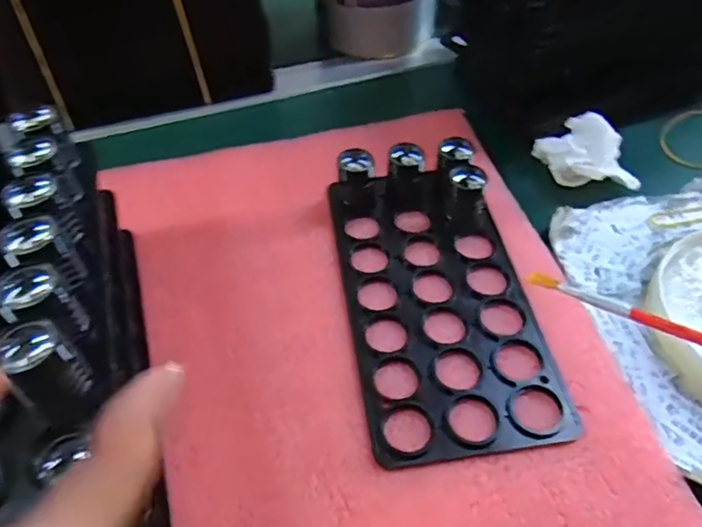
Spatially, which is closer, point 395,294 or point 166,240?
point 395,294

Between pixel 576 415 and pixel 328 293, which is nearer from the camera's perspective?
pixel 576 415

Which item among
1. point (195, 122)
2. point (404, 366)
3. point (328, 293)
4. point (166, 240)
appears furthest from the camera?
point (195, 122)

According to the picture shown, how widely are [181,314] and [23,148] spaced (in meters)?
0.114

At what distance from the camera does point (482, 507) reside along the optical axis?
0.825 feet

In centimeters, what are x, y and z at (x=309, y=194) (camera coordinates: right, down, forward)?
(-2.8, -4.6, 38.2)

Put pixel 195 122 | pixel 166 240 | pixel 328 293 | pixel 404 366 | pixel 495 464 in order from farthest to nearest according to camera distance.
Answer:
pixel 195 122, pixel 166 240, pixel 328 293, pixel 404 366, pixel 495 464

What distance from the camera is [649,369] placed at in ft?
0.994

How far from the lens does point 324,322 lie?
314 millimetres

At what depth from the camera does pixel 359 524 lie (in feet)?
0.821

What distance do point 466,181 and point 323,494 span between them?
189 millimetres

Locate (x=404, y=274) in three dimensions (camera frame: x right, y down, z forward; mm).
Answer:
(31, 6, 335)

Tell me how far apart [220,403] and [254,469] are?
0.037 metres

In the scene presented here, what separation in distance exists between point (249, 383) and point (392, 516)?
9.4 centimetres

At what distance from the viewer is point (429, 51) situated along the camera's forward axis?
0.538 meters

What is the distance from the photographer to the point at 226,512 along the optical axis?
9.99 inches

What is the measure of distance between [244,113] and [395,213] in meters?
0.178

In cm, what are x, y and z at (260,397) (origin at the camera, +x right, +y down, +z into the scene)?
(-4.5, 6.7, 28.6)

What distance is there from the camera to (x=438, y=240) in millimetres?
351

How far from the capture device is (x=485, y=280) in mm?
328

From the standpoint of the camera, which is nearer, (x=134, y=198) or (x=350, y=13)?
(x=134, y=198)

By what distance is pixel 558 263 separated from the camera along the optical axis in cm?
34.7

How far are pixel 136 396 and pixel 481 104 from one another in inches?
14.34
